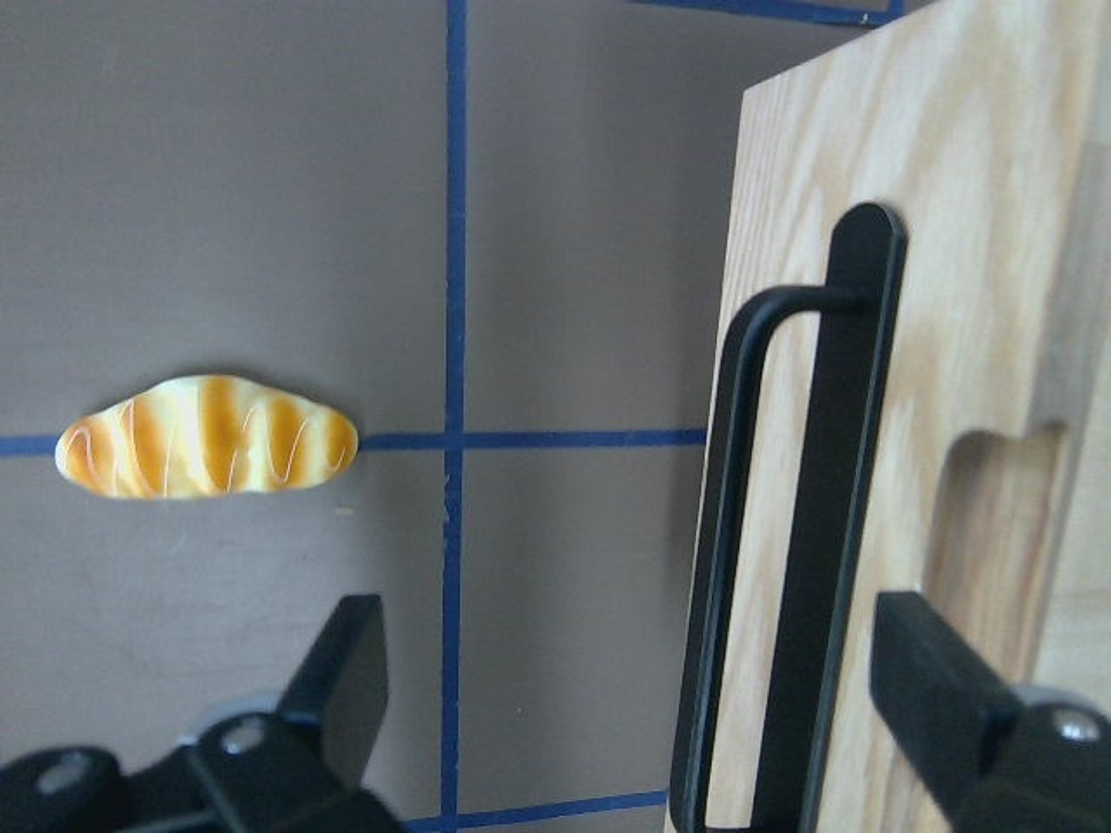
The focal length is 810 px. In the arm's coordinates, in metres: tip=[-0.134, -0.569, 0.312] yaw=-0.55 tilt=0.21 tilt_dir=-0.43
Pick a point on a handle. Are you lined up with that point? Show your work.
Handle: at (795, 559)
Where the gripper would land: (493, 393)
Gap right in the image ~ 0.061 m
Gap up in the image ~ -0.014 m
Image right, in the arm's axes = (cos(yaw), sin(yaw)) = (cos(-0.55), sin(-0.55)) = (0.853, -0.523)
Image up, in the arm's axes = (-sin(yaw), cos(yaw)) = (0.523, 0.853)
Move = gap right * image right + gap up * image up = 0.061 * (0.853, -0.523) + (-0.014) * (0.523, 0.853) = (0.045, -0.044) m
Goal = tip + move = (-0.134, -0.569) + (0.045, -0.044) = (-0.089, -0.613) m
Length of the move = sqrt(0.045**2 + (-0.044)**2) = 0.063 m
Lined up (within 0.02 m)? 0.063 >= 0.02, so no
